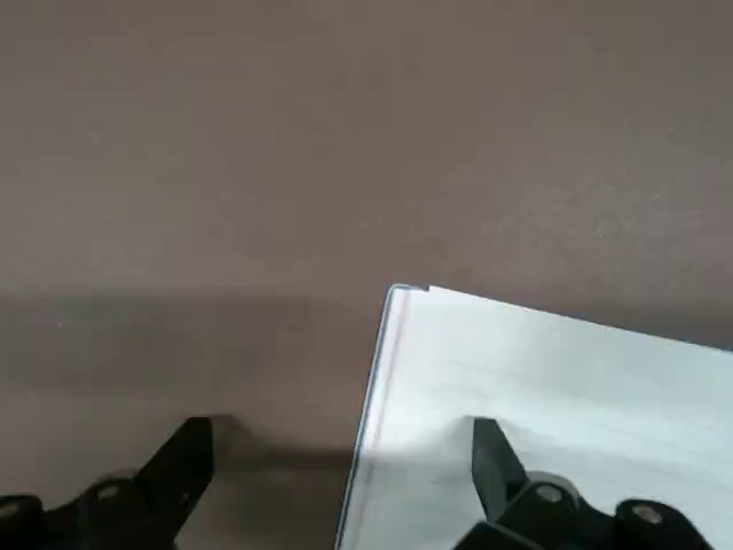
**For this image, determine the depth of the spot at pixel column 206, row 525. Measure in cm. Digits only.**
15.0

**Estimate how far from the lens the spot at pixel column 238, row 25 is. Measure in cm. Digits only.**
15.2

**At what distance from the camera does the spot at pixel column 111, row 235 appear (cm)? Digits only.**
15.2

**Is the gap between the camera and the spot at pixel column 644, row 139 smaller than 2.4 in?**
nope

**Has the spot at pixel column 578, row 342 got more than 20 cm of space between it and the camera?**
nope

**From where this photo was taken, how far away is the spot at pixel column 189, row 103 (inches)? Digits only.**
6.0

